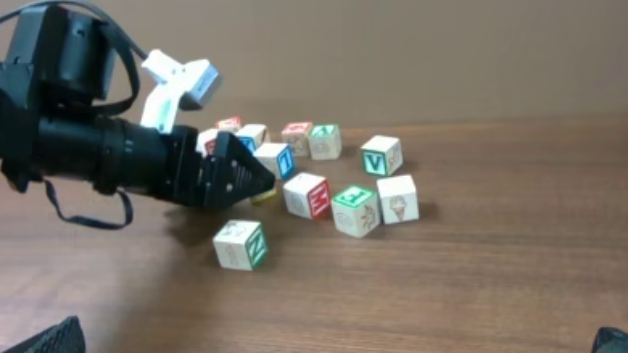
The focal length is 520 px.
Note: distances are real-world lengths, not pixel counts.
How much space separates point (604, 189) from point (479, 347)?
0.206m

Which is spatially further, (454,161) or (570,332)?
(454,161)

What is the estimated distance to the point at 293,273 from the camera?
0.415 m

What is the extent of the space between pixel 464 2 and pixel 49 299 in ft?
1.594

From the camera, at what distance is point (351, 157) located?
57.8 centimetres

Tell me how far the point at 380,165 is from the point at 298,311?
0.198m

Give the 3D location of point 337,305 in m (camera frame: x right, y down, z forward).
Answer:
(0.017, 0.091, 0.374)

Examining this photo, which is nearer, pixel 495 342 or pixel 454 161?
pixel 495 342

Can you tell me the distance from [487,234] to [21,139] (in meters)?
0.346

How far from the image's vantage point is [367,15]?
1.894 ft

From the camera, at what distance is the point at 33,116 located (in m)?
0.366

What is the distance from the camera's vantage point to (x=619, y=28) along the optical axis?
50.9 centimetres

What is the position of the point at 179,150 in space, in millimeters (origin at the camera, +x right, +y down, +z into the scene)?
(-109, -21, 429)

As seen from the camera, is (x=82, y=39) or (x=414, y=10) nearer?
(x=82, y=39)

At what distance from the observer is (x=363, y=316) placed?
0.357m

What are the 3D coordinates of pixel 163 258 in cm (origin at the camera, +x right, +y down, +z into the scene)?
(-13.2, 7.2, 46.9)

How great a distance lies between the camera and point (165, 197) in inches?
17.19

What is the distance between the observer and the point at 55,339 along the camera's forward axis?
8.9 centimetres

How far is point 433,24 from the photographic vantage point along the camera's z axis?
0.562 m

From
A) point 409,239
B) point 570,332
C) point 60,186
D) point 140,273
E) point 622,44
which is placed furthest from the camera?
point 60,186

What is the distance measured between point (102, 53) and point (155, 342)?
21.5 cm

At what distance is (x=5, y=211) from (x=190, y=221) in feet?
0.862

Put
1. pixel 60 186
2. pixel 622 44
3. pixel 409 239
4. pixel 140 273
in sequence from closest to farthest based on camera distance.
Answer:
pixel 409 239 < pixel 140 273 < pixel 622 44 < pixel 60 186
